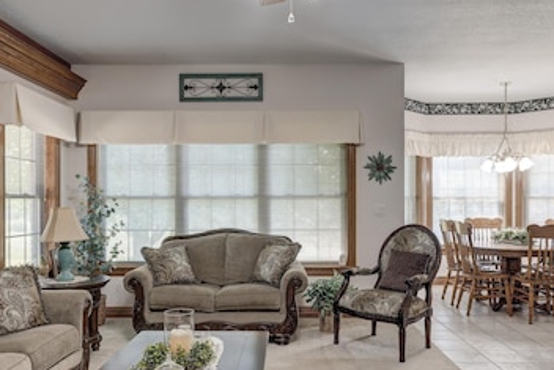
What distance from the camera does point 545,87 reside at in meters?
6.76

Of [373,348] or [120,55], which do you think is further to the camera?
[120,55]

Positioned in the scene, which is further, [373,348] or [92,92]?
[92,92]

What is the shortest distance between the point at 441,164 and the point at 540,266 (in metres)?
2.57

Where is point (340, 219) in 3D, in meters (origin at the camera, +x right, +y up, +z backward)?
(0.69, -0.38, -5.65)

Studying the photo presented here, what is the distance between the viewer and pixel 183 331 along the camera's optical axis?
243 cm

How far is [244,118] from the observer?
17.9 feet

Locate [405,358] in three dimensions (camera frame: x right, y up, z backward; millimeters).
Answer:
(1009, -1367, -4077)

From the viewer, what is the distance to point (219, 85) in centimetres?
558

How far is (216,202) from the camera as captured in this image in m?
5.64

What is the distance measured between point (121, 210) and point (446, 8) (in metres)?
3.72

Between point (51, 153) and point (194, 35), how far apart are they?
199 centimetres

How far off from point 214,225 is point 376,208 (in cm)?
174

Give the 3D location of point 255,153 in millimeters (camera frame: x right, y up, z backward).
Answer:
(-231, 333, -5664)

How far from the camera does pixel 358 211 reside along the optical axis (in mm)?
5557

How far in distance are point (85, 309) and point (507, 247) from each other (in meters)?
4.42

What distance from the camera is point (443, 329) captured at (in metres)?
5.08

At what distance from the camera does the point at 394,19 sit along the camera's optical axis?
4.22m

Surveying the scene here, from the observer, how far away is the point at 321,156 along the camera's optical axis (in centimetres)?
568

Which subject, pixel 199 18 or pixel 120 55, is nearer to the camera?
pixel 199 18

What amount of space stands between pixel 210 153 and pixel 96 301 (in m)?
1.98
